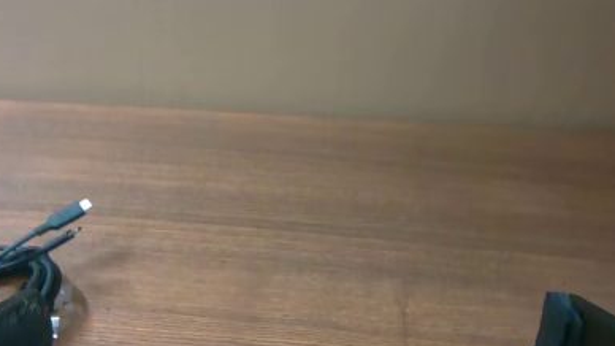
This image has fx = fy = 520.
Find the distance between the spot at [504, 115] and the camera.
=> 25.2 inches
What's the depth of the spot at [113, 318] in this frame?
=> 13.4 inches
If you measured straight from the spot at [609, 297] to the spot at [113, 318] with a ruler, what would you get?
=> 13.5 inches
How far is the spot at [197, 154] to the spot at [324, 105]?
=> 7.3 inches
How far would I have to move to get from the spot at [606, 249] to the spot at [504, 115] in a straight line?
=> 10.0 inches
